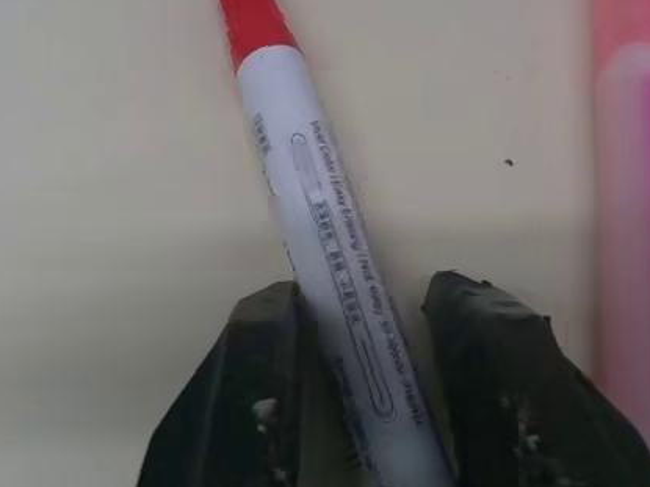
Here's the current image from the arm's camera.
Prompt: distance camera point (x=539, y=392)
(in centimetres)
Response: about 6.7 centimetres

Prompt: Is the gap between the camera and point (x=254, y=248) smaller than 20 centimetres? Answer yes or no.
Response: yes

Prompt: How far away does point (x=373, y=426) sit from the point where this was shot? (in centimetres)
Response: about 8.6 centimetres

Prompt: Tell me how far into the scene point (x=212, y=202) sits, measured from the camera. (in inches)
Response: about 4.4 inches

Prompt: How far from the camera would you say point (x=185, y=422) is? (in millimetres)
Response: about 67 millimetres

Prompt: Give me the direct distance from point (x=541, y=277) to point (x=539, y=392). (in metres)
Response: about 0.043 metres

